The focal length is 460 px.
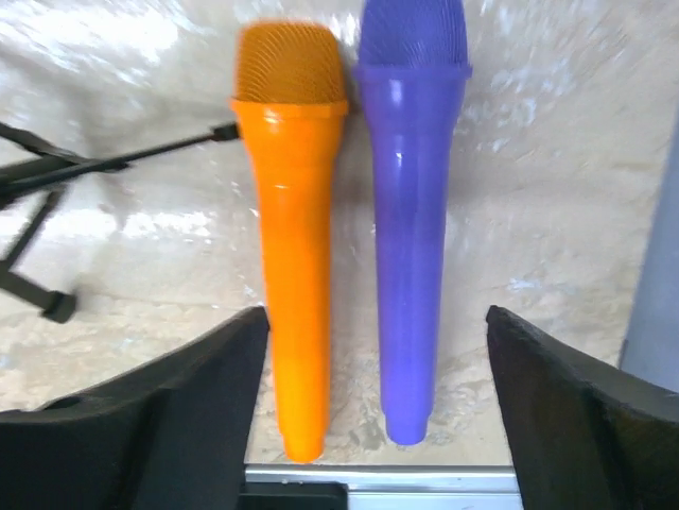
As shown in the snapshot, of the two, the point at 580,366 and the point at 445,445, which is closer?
the point at 580,366

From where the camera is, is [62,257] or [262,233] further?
[62,257]

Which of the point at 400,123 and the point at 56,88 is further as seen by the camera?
the point at 56,88

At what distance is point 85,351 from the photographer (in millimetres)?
290

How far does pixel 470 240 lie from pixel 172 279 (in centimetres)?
16.7

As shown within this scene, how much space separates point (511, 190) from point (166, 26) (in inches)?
7.25

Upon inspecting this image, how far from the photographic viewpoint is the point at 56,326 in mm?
285

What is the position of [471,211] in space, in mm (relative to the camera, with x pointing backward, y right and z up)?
(-239, 70, 23)

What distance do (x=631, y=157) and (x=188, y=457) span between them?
238 millimetres

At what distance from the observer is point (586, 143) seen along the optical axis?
0.726ft

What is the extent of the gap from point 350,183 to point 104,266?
146 millimetres

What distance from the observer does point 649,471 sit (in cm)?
6.2

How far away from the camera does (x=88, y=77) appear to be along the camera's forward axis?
231 millimetres

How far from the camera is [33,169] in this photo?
184mm

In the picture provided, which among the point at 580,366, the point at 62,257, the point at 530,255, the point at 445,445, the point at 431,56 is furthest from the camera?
the point at 445,445

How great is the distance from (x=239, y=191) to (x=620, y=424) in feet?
0.690

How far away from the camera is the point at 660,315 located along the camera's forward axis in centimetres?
25.2

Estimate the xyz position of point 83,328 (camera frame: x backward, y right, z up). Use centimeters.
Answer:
(-28.4, -15.0, -4.4)

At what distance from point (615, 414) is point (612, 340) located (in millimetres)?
225

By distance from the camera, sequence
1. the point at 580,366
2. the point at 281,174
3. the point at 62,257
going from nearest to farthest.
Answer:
the point at 580,366
the point at 281,174
the point at 62,257

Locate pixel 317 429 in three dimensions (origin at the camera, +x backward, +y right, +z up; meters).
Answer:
(-0.266, -0.012, -0.100)

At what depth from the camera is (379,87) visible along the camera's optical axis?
18.1cm

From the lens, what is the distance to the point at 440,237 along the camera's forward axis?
0.212 m
